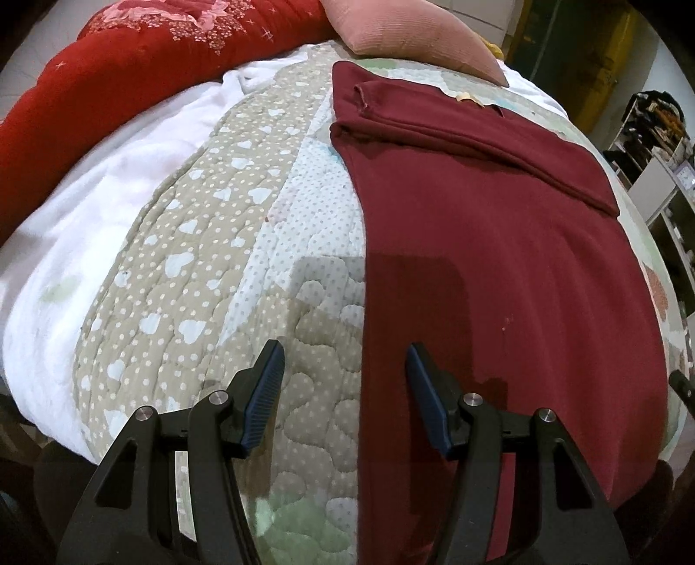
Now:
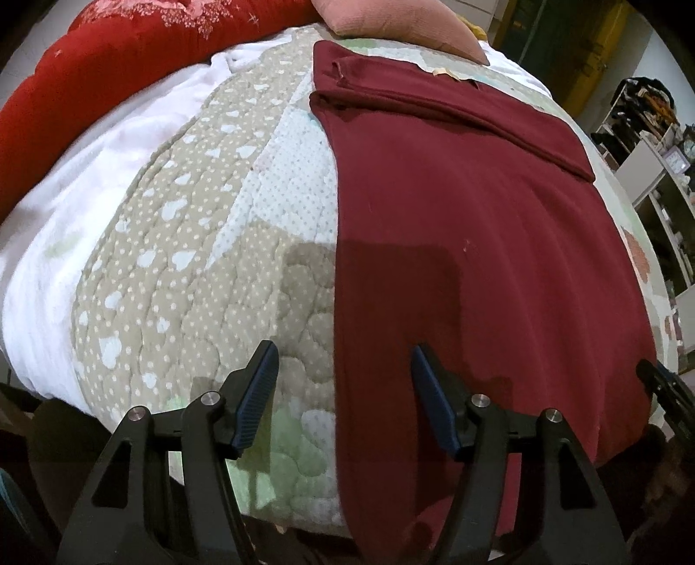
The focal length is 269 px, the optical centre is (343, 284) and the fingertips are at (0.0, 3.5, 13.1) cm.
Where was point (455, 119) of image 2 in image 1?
[485, 155]
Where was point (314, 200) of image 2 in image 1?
[339, 266]
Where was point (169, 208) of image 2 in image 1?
[173, 262]
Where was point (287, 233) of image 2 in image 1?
[309, 306]
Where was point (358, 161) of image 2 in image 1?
[384, 211]
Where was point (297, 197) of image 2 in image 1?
[319, 261]
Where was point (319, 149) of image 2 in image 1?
[343, 195]
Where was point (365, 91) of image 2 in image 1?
[391, 123]
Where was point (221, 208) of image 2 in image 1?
[232, 269]
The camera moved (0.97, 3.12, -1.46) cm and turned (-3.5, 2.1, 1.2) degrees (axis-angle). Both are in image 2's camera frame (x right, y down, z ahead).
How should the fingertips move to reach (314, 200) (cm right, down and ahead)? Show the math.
In image 1: (339, 266)
Lens distortion: small
Without the rotation = (339, 266) rotated by (3.5, -2.1, -1.2) degrees = (329, 250)
Disparity in y = 250 - 200 = 50 px
Pixels from centre = 250 - 284 = -34 px
Depth = (focal length * move down - pixels from centre * move ahead) / disparity = (269 * 3.12 - (-34) * (-1.46)) / 50 = (839.28 - 49.64) / 50 = 789.64 / 50 = 15.8 cm
Right of the camera ~ -1.8 cm
Down from the camera ~ -5.1 cm
From the fingertips = (right, down, depth) - fingertips = (-1.8, -5.1, 15.8) - (0.0, 3.5, 13.1) = (-1.8, -8.6, 2.7) cm
Between the fingers? no
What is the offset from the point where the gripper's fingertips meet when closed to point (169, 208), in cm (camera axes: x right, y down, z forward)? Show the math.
In image 1: (173, 262)
Lens distortion: too large to triangulate
Depth ~ 14.2 cm
Right of the camera ~ -11.3 cm
Down from the camera ~ -4.9 cm
From the fingertips = (right, down, depth) - fingertips = (-11.3, -4.9, 14.2) - (0.0, 3.5, 13.1) = (-11.3, -8.4, 1.1) cm
Between the fingers? no
